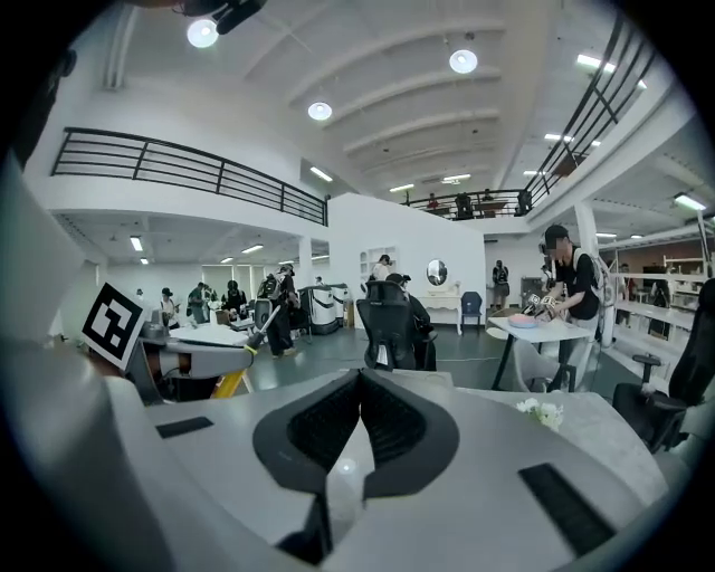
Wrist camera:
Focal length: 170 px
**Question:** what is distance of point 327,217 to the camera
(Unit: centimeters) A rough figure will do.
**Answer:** 473 centimeters

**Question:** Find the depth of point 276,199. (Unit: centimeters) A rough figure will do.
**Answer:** 353 centimeters

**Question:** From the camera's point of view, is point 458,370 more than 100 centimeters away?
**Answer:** Yes

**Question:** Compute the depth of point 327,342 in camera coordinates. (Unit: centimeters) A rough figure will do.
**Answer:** 321 centimeters

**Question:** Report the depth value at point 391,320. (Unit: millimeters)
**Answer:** 1273 millimeters

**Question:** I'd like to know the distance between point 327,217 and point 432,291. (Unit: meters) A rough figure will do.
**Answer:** 3.54 meters

